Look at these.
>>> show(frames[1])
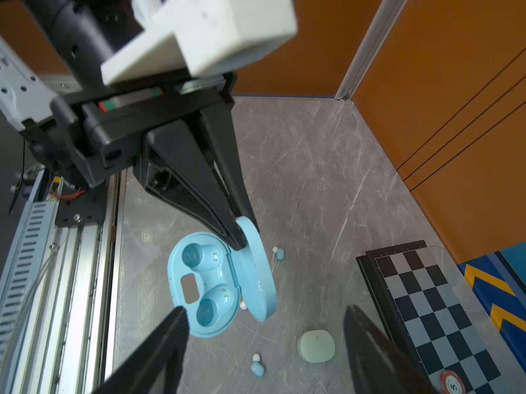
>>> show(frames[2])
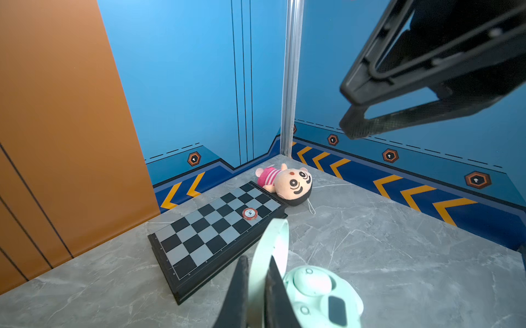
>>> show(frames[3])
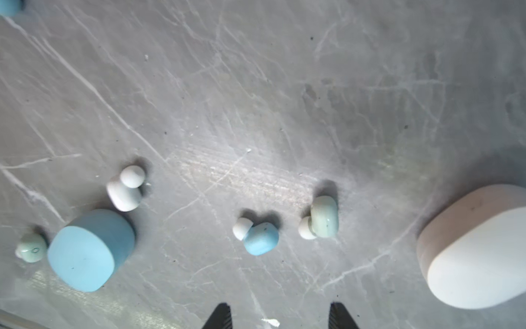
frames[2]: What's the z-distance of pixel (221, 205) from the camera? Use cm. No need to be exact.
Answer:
51
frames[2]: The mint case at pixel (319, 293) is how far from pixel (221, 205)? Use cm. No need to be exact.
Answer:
43
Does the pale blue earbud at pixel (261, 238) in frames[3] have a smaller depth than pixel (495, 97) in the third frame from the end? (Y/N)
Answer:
Y
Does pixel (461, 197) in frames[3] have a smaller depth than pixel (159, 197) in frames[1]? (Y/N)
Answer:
Y
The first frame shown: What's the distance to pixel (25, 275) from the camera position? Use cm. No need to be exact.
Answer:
34
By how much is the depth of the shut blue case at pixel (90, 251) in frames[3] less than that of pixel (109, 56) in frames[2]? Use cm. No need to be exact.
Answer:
22
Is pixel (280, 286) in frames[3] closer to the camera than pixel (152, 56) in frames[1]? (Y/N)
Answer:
N
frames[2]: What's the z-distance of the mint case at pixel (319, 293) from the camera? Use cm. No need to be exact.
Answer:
10
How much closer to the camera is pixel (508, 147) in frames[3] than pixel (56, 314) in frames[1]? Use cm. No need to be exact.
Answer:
23
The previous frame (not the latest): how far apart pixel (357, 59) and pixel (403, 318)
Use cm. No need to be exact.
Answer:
43
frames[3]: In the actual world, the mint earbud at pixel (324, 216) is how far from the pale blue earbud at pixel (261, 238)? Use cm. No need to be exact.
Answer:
4
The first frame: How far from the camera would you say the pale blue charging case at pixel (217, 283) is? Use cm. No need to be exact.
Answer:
14
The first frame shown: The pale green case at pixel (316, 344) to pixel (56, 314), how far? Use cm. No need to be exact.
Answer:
39
